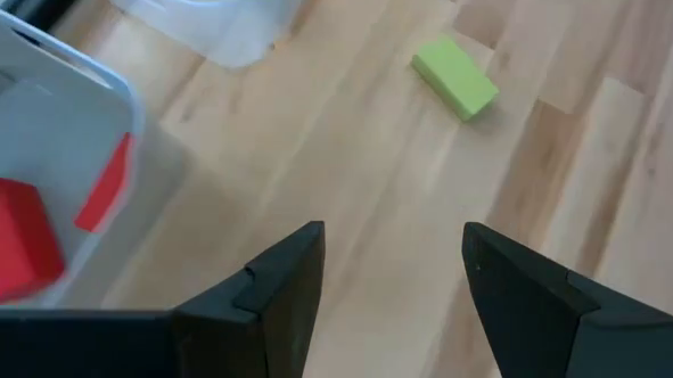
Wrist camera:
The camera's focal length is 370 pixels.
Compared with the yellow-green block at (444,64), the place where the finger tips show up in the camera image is lower.
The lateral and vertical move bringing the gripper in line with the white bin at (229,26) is 8.8 cm to the left and 6.4 cm up.
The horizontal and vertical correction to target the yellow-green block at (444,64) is 4.3 cm to the right and 4.1 cm up.
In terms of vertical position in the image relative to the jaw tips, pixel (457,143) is further up.
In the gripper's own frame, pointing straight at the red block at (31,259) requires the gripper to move down.
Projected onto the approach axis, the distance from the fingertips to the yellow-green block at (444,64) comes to 17.1 cm.
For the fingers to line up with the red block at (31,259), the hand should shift 18.7 cm to the left.
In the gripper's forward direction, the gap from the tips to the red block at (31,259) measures 6.9 cm.
